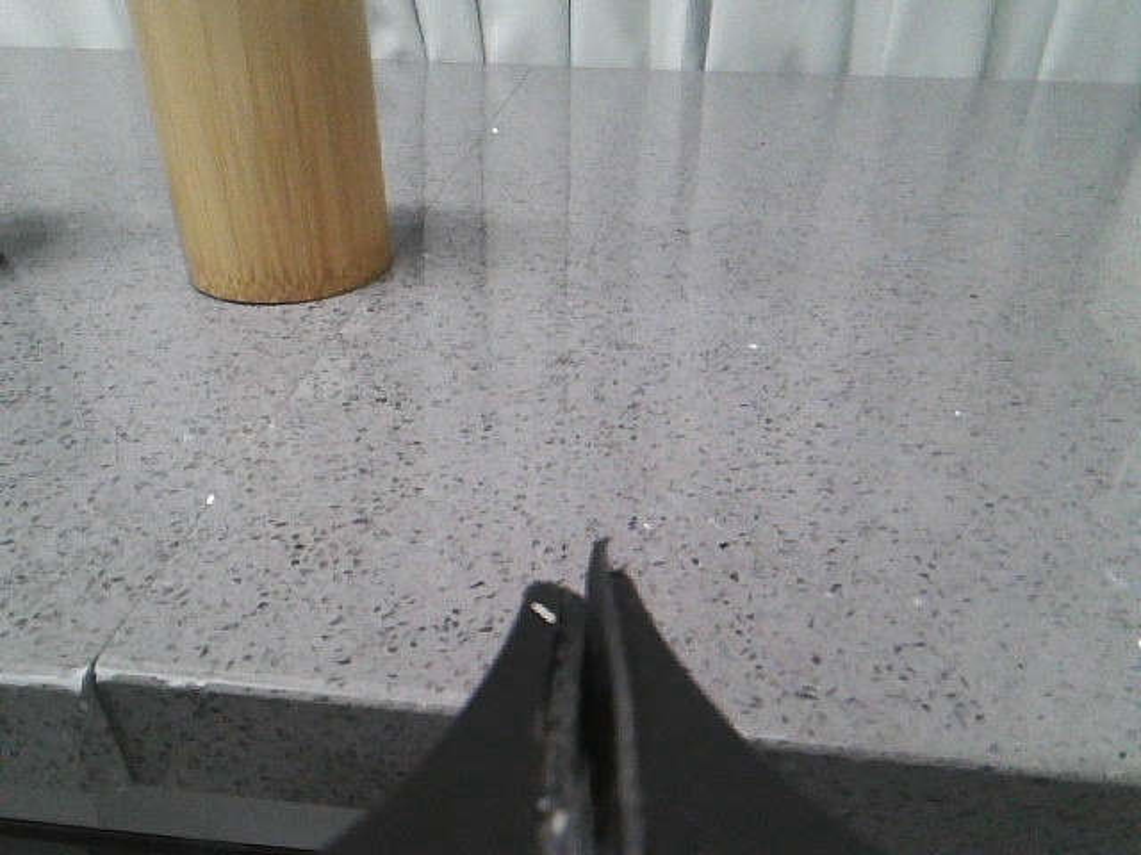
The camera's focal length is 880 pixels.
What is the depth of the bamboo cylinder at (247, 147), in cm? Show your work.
Actual size ≈ 7.4 cm
Edge pixels: (165, 156), (376, 134)
Size in pixels = √((376 − 165)² + (156 − 134)²) = 212 px
Distance = focal length × actual size / size in pixels = 880 × 7.4 / 212 = 30.7 cm
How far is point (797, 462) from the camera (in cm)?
25.0
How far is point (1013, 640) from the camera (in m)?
0.19
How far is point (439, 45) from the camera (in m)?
0.72
